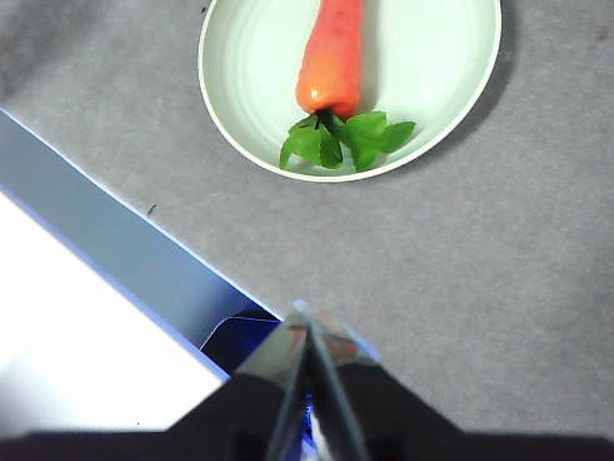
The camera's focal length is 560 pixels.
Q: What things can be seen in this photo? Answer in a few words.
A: Toy-like carrot, pale plate, grey surface, blue object, gripper
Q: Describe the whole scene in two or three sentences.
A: An orange carrot with green leaves, which looks like a toy, lies on a pale round plate on a grey surface. Along the lower left there is a bluish edge with a bright white area beyond it and something dark blue inside. The blurry dark gripper reaches in from the bottom of the view.
Q: Can you tell if the plate at (438, 28) is more than 0.2 meters away from the camera? (Y/N)
A: Y.
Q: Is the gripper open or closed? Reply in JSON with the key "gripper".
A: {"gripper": "closed"}
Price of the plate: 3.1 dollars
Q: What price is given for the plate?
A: The plate's price is given as 3.1 dollars.
